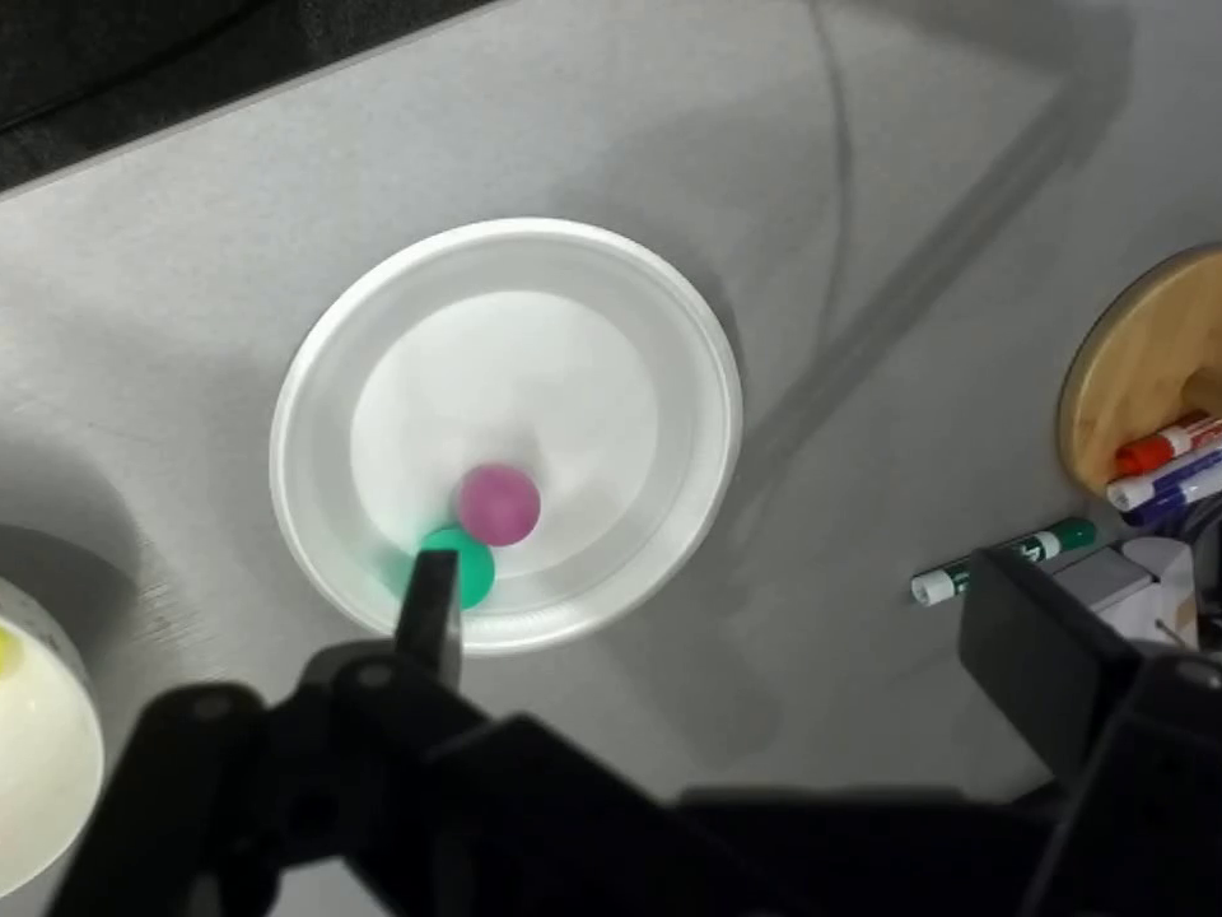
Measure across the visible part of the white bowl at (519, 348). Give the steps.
Real span ≈ 22.2 cm
Edge pixels: (284, 384), (726, 482)
Span in the image = √((726 - 284)² + (482 - 384)²) = 453 px
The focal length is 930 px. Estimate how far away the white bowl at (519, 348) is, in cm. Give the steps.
Distance from the camera = focal length × real span / span in the image = 930 × 22.2 / 453 = 45.6 cm
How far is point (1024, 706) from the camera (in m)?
0.14
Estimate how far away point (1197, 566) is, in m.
0.64
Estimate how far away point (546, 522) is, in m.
0.48
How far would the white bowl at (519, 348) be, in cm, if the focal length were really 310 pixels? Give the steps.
Distance from the camera = focal length × real span / span in the image = 310 × 22.2 / 453 = 15.2 cm
